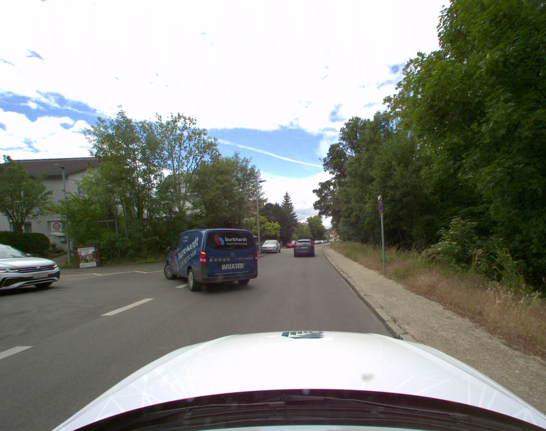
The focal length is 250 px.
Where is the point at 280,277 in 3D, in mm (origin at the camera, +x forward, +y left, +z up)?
(9959, -329, -2436)

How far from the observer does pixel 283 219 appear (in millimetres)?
50915

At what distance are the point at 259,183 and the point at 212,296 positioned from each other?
66.2 feet

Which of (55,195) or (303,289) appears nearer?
(303,289)

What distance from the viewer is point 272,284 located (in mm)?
8549

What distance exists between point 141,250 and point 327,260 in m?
12.9

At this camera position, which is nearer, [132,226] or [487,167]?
[487,167]

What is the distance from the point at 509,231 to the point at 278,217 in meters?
42.1

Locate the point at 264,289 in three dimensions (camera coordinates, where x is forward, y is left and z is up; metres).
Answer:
(7.79, 0.24, -2.26)

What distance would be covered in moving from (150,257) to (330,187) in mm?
56242

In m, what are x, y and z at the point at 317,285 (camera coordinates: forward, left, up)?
(8.10, -1.49, -2.26)

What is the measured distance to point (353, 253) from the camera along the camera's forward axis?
54.1 ft

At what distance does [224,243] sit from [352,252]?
11583 millimetres

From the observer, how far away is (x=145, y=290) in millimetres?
8394

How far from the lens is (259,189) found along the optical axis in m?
29.1

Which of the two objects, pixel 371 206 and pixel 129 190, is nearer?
pixel 371 206

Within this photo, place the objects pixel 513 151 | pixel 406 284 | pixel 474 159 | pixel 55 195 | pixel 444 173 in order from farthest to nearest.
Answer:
pixel 55 195 → pixel 406 284 → pixel 444 173 → pixel 474 159 → pixel 513 151

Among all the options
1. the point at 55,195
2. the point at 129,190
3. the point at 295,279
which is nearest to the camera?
the point at 295,279

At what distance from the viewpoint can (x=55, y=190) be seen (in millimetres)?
21389

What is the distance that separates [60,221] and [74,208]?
4.76 metres

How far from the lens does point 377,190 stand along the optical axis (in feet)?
46.8

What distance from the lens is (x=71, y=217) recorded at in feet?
58.3

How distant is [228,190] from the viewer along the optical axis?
74.3 feet
